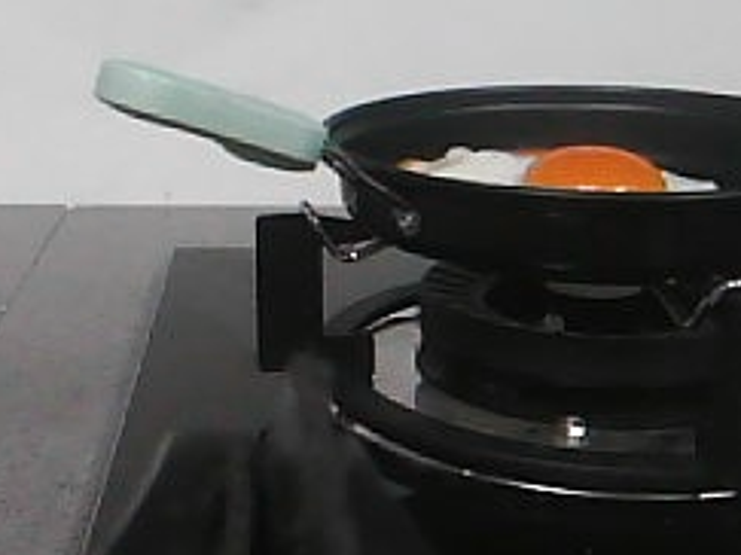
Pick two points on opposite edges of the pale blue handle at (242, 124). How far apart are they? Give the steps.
Real size ≈ 6.1 cm
Edge pixels: (100, 77), (323, 151)
Apparent size = √((323 - 100)² + (151 - 77)²) = 235 px
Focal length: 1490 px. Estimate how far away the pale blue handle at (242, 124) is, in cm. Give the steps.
Distance = focal length · real size / apparent size = 1490 · 6.1 / 235 = 38.7 cm
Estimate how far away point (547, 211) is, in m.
0.376
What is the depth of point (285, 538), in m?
0.112
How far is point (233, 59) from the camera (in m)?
0.736
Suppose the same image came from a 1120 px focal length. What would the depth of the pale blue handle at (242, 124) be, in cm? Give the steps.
Distance = focal length · real size / apparent size = 1120 · 6.1 / 235 = 29.1 cm
